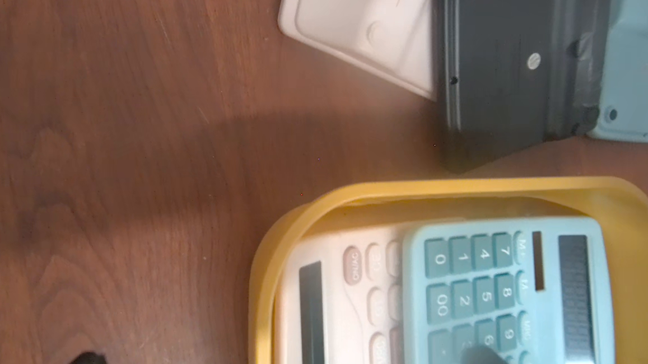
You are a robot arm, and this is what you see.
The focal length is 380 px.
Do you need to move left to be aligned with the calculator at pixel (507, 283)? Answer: Nope.
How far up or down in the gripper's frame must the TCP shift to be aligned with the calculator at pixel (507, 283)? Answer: You'd move 4.7 cm down.
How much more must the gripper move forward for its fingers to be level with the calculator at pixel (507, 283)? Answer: Something like 7.1 cm.
